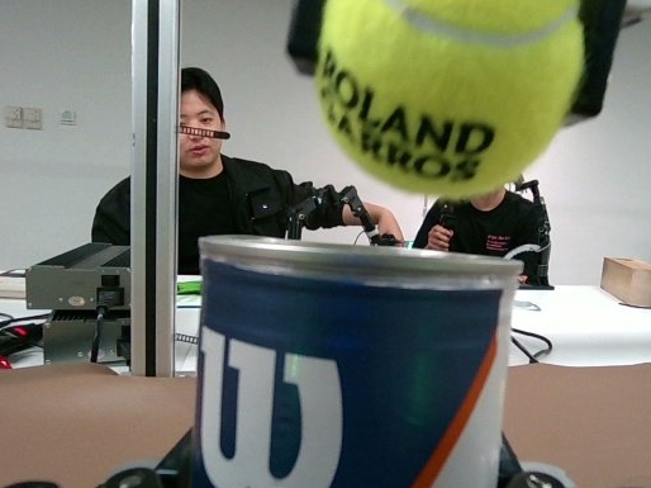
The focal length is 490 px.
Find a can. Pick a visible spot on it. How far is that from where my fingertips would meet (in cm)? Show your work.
Where the fingertips would meet: pixel (350, 445), depth ≈ 16.4 cm
Can: pixel (353, 361), depth ≈ 8.8 cm
Ahead = object depth - fingertip depth = 8.8 - 16.4 = -7.6 cm
Right of the fingertips ≈ 0.5 cm
Down from the fingertips ≈ -4.4 cm
Distance = sqrt(ahead^2 + right^2 + down^2) = sqrt((-7.6)^2 + 0.5^2 + (-4.4)^2) = 8.8 cm
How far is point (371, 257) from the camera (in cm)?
8.8
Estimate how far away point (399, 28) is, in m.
0.110
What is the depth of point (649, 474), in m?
0.419
